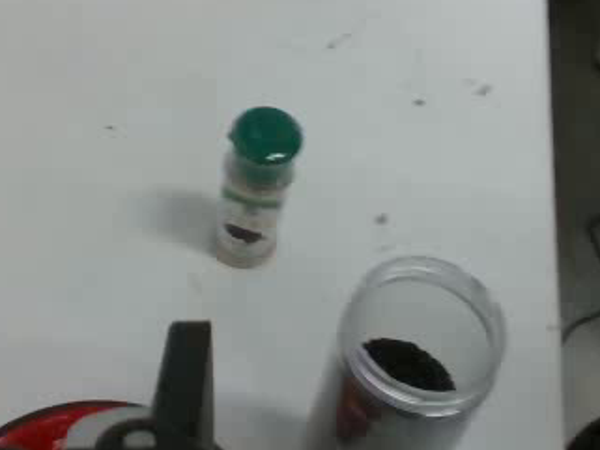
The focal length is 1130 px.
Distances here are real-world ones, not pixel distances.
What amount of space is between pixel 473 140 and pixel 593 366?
617mm

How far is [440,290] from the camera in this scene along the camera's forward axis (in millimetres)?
449

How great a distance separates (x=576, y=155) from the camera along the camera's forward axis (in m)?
1.434

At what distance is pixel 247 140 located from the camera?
566 millimetres

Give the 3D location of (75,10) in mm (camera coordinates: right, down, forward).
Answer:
(-147, -141, 740)

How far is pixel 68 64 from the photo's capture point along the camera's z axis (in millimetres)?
712

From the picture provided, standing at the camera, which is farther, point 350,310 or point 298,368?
point 298,368

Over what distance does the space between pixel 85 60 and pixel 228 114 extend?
99 millimetres

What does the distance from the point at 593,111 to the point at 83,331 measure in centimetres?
102.6

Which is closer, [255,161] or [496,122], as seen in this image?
[255,161]

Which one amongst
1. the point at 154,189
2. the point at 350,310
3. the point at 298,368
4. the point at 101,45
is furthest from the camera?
the point at 101,45

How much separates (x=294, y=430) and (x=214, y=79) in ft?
0.804

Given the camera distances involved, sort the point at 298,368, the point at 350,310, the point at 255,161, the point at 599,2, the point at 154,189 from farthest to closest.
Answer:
the point at 599,2, the point at 154,189, the point at 298,368, the point at 255,161, the point at 350,310

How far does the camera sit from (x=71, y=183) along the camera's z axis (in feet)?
2.169

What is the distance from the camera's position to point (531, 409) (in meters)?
0.617

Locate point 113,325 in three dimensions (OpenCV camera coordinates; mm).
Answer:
(-102, 55, 612)

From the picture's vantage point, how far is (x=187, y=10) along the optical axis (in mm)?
753

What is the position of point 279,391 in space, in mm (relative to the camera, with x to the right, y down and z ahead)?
(-11, 89, 604)

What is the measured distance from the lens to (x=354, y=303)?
43.9cm

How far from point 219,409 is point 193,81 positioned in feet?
0.750

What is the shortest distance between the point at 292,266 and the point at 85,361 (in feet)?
0.429

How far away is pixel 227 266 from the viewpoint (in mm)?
643

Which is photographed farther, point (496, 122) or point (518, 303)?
point (496, 122)
